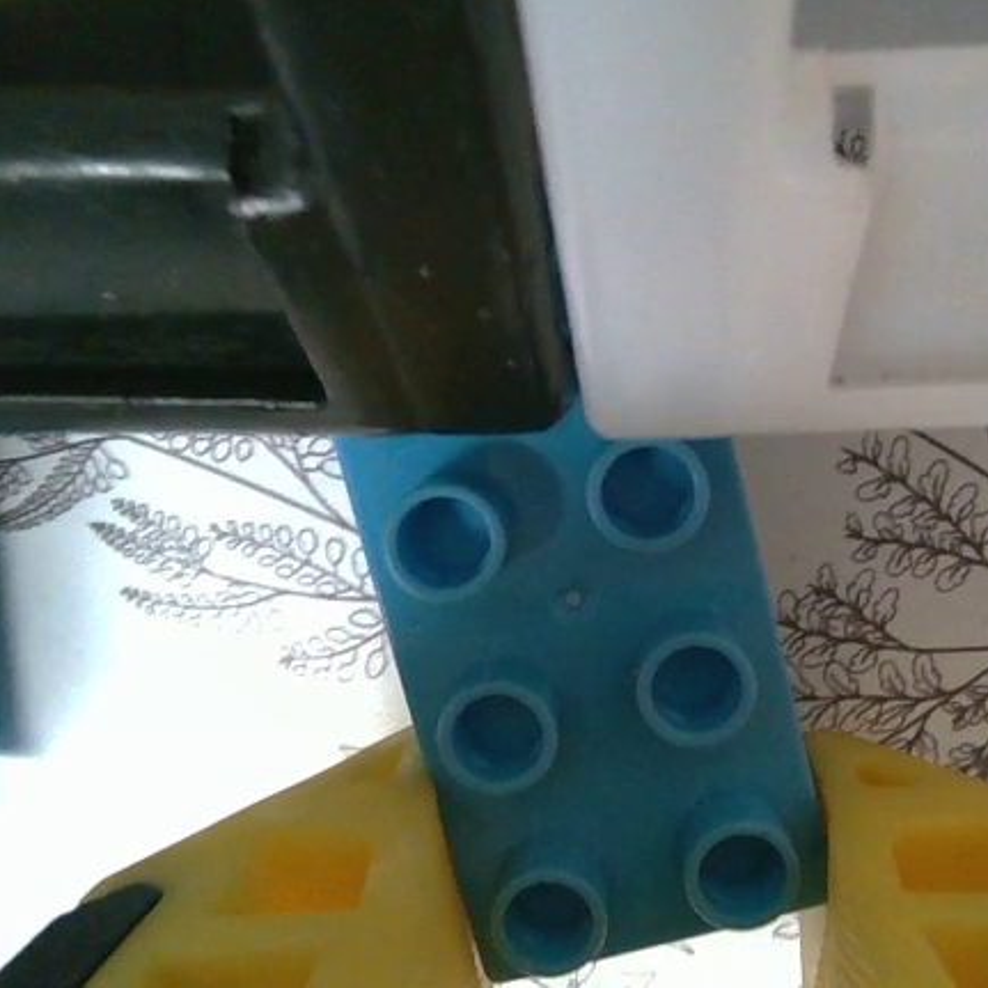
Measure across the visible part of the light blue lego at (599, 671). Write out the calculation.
Actual size: about 3.2 cm
Endpoints: (412, 716), (774, 629)
Size in pixels = sqrt((774 - 412)^2 + (716 - 629)^2) = 372 px
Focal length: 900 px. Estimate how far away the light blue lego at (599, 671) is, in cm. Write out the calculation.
Depth = focal length * actual size / size in pixels = 900 * 3.2 / 372 = 7.7 cm
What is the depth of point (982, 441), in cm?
9.2
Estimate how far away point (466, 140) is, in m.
0.042
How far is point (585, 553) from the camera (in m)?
0.076
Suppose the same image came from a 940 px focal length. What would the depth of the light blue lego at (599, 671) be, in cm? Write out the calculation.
Depth = focal length * actual size / size in pixels = 940 * 3.2 / 372 = 8.1 cm
